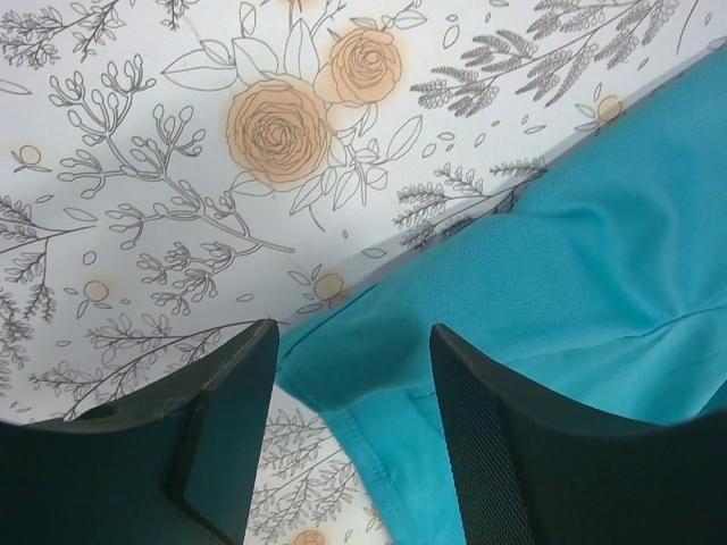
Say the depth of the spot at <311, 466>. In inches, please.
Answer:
Roughly 8.7 inches from the viewpoint.
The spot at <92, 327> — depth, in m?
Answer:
0.182 meters from the camera.
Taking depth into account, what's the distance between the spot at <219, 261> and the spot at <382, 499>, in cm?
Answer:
It's about 14.6 centimeters.
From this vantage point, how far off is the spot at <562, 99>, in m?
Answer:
That's 0.179 meters.
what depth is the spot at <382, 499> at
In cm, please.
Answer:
Around 22.7 centimeters.
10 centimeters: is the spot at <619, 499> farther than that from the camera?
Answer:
Nope.
